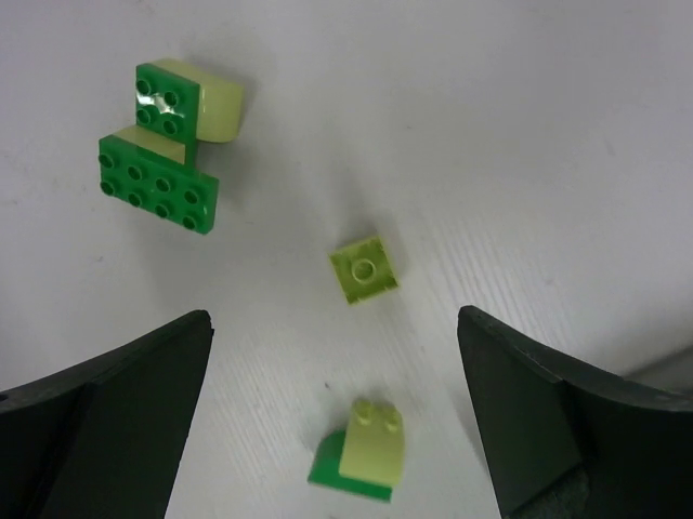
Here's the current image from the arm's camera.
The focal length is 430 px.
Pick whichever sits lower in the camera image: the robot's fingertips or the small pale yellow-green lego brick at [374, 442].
The small pale yellow-green lego brick at [374, 442].
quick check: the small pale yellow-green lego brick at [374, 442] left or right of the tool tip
Right.
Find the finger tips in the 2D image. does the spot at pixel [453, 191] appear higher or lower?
Higher.
